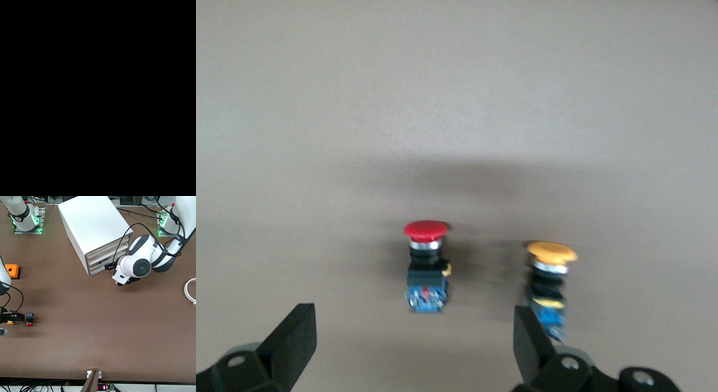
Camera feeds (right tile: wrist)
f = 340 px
Distance between end-effector fingertips and the button at (428, 278)? (in centimetres) A rough figure will do.
14 cm
